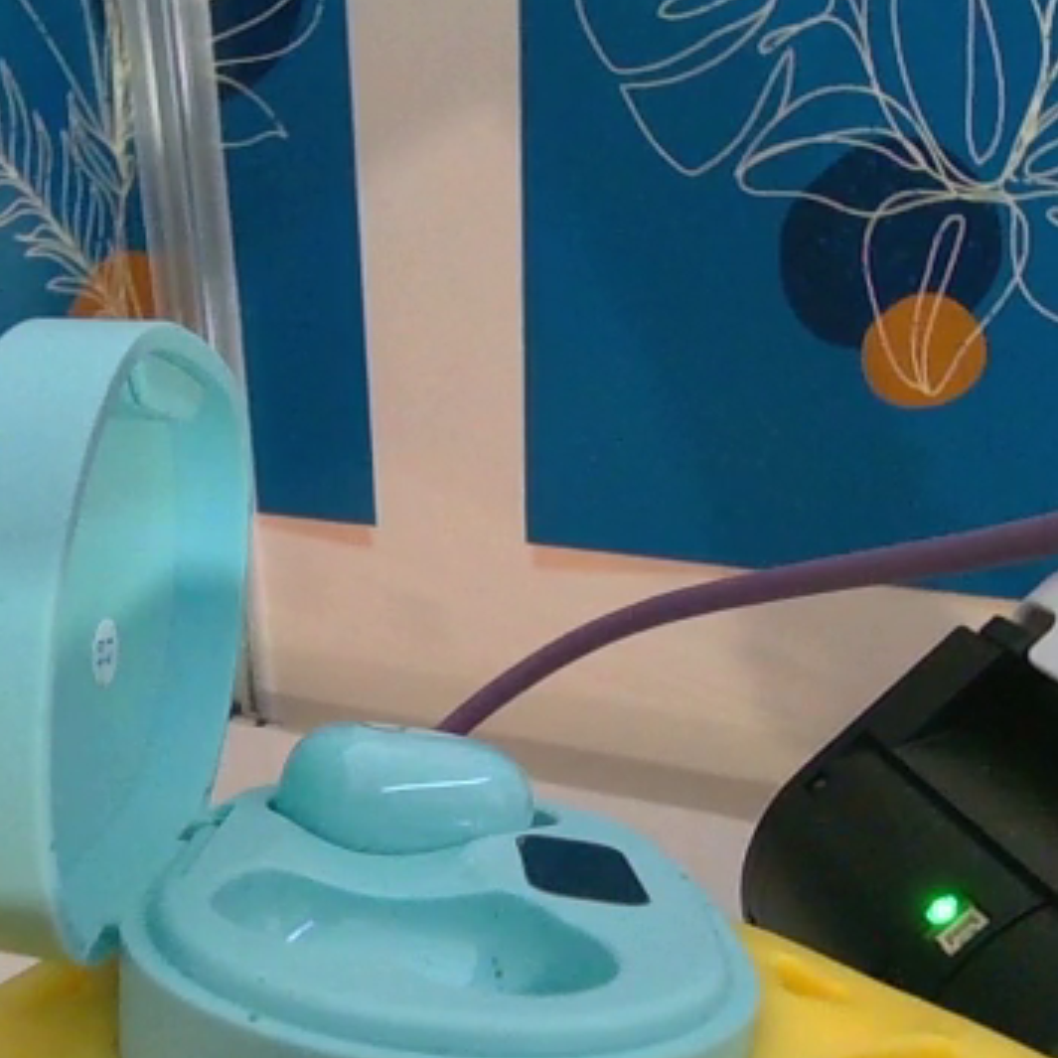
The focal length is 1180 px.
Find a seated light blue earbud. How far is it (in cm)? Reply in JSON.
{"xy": [377, 788], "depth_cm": 8.4}
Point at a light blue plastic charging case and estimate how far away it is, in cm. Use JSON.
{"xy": [436, 1017], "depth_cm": 5.7}
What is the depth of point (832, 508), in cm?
67.0
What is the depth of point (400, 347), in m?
0.76
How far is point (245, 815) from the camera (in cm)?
8.6
